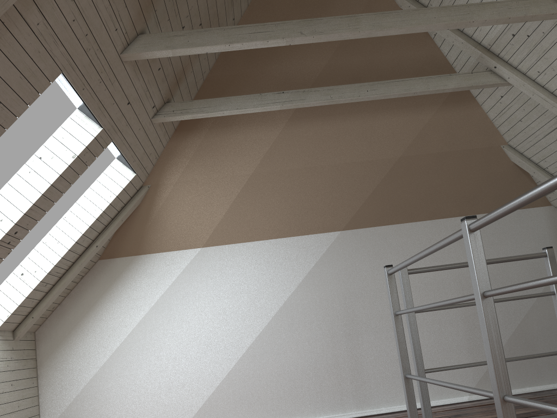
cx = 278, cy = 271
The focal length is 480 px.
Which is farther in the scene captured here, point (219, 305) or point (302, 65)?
point (219, 305)

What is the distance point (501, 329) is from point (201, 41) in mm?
2715

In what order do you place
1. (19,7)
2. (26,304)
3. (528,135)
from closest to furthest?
(19,7) → (26,304) → (528,135)

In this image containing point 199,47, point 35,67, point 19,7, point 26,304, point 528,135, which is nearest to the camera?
point 19,7

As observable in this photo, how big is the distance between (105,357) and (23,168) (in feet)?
4.77

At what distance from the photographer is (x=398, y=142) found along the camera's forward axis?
3.19 m

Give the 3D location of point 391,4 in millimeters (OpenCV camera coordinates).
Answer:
(664, -1563, 2800)

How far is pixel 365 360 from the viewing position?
10.9 ft

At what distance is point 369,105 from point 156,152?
4.53ft

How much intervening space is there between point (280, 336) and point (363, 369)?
0.62 m

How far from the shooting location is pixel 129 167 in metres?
2.92

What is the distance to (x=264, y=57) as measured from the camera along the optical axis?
286 cm

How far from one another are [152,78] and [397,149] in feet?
5.44

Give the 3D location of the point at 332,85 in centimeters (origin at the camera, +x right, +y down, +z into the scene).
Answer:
(33, -115, 298)

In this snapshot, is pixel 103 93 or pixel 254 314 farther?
pixel 254 314

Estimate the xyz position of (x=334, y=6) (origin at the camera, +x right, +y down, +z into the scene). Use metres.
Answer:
(0.33, -1.53, 2.78)

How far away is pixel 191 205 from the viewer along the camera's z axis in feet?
10.6

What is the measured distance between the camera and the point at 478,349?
3.36 metres

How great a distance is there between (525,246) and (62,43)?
10.5 ft

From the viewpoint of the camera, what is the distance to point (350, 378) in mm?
3300

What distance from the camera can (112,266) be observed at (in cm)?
335

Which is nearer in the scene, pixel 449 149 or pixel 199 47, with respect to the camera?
pixel 199 47

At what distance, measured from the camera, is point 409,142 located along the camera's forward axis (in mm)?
3203
